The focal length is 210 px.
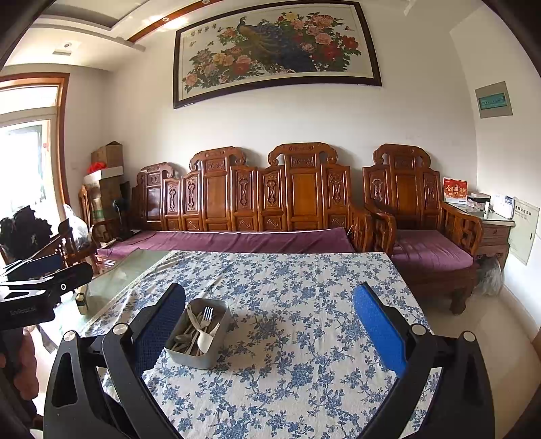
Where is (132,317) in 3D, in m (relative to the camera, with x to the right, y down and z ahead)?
(-0.452, 0.298, 0.532)

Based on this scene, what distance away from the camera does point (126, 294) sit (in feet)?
2.15

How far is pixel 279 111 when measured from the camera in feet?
4.75

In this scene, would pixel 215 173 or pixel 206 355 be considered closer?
pixel 206 355

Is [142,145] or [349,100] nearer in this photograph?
[349,100]

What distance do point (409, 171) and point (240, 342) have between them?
1.60 metres

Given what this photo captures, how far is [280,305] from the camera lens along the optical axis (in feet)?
1.96

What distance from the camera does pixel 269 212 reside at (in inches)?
62.12

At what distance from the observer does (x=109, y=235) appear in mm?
1550

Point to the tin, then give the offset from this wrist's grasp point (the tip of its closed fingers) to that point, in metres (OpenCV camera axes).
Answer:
(189, 359), offset (-0.175, 0.251, 0.237)

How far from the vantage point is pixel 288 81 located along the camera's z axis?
133.2 cm

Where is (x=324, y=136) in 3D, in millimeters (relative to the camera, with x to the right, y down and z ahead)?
(419, -698, 1437)

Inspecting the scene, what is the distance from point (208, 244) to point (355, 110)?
148.6 centimetres

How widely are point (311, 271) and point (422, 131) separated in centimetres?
150.4

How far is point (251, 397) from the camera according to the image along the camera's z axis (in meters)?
0.31

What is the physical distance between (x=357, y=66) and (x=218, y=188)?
1.55 metres

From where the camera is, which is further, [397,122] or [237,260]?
[397,122]

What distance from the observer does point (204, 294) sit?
0.67 m
